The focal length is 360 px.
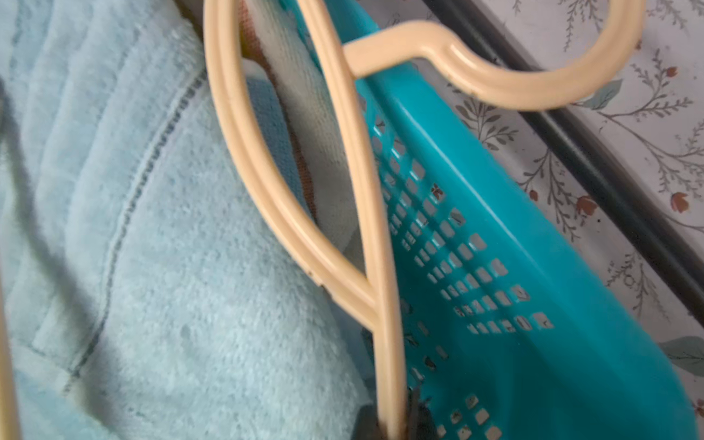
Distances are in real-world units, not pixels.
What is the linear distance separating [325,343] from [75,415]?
0.092 meters

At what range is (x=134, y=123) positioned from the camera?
0.351 feet

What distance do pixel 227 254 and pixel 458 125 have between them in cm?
7.6

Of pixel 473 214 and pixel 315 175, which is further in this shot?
pixel 315 175

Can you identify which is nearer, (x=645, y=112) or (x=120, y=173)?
(x=120, y=173)

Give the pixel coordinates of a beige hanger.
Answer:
[331,76]

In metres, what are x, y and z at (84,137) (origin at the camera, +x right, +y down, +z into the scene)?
(-0.072, -0.021, 0.110)

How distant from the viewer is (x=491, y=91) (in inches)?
3.83

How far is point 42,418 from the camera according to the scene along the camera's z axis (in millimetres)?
149

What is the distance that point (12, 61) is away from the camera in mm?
118

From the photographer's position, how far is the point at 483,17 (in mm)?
190

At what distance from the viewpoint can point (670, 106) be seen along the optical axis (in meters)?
0.199

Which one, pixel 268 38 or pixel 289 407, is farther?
pixel 268 38

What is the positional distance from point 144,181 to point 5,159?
4.9cm

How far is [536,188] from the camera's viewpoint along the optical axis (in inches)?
8.08

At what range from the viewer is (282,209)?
0.323ft

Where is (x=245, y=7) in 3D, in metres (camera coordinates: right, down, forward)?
(-0.037, -0.070, 0.134)

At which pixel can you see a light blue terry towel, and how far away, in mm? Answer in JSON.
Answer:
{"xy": [196, 299], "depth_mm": 106}

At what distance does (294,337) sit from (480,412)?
0.361ft
